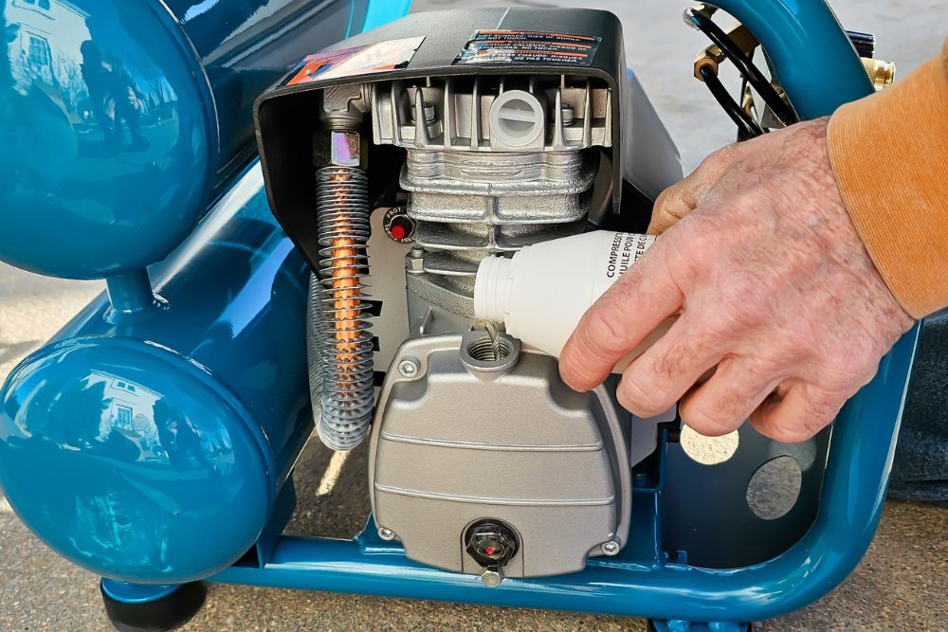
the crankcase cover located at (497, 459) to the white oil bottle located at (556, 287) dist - 9.4 cm.
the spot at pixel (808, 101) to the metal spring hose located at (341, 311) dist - 22.4 cm.
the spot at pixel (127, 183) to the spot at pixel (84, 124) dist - 2.8 cm.
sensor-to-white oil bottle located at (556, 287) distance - 51.1 cm.
